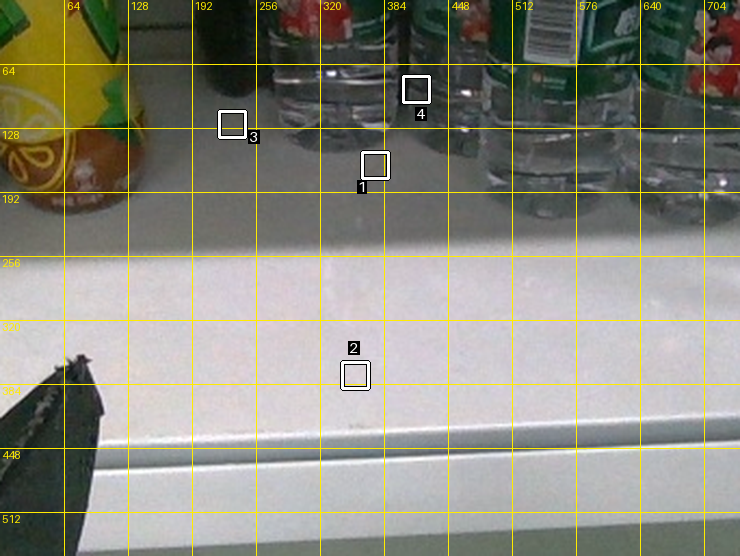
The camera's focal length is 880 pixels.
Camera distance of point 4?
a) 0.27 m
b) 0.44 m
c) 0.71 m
b)

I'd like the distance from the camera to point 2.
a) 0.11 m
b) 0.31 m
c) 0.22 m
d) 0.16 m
b)

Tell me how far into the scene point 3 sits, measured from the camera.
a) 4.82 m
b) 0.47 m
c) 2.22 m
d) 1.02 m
b)

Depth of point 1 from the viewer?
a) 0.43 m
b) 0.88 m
a)

